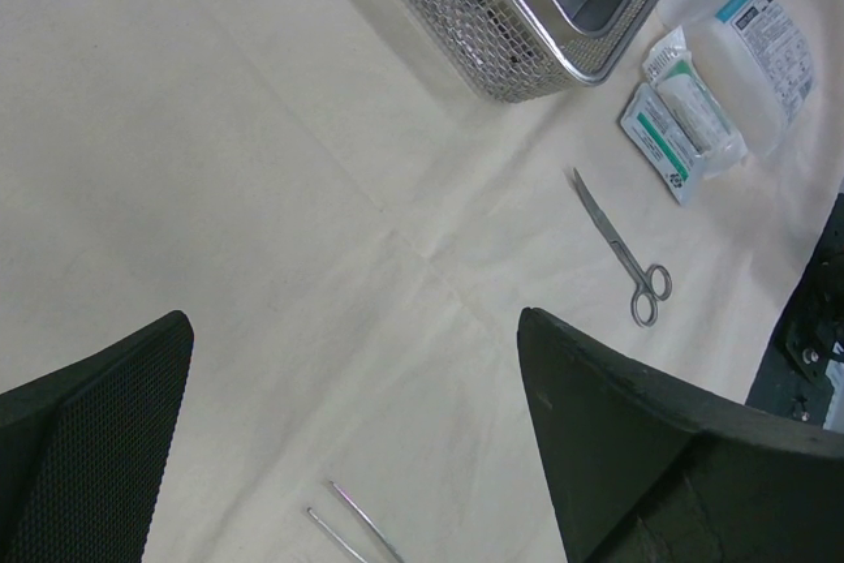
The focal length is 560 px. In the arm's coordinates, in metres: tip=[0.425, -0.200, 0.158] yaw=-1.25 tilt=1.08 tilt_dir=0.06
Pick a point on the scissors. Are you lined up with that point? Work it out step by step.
Scissors: at (642, 275)
Going straight down, the gripper lands at: (231, 330)
Gap right in the image ~ 0.308 m
Gap up in the image ~ 0.042 m
Image right, in the arm's axes = (cos(yaw), sin(yaw)) = (cos(-1.25), sin(-1.25)) = (0.315, -0.949)
Image up, in the arm's axes = (-sin(yaw), cos(yaw)) = (0.949, 0.315)
Move = gap right * image right + gap up * image up = 0.308 * (0.315, -0.949) + 0.042 * (0.949, 0.315) = (0.137, -0.279) m
Target = tip + move = (0.425, -0.200) + (0.137, -0.279) = (0.562, -0.479) m
Length of the move = sqrt(0.137**2 + (-0.279)**2) = 0.311 m
Lined up (within 0.02 m)? 0.311 >= 0.02, so no
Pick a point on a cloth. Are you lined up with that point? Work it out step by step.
Cloth: at (128, 127)
Going straight down, the gripper lands at: (231, 330)
Gap right in the image ~ -0.052 m
Gap up in the image ~ 0.090 m
Image right, in the arm's axes = (cos(yaw), sin(yaw)) = (cos(-1.25), sin(-1.25)) = (0.315, -0.949)
Image up, in the arm's axes = (-sin(yaw), cos(yaw)) = (0.949, 0.315)
Move = gap right * image right + gap up * image up = -0.052 * (0.315, -0.949) + 0.090 * (0.949, 0.315) = (0.069, 0.078) m
Target = tip + move = (0.425, -0.200) + (0.069, 0.078) = (0.494, -0.122) m
Length of the move = sqrt(0.069**2 + 0.078**2) = 0.104 m
Lined up (within 0.02 m)? 0.104 >= 0.02, so no
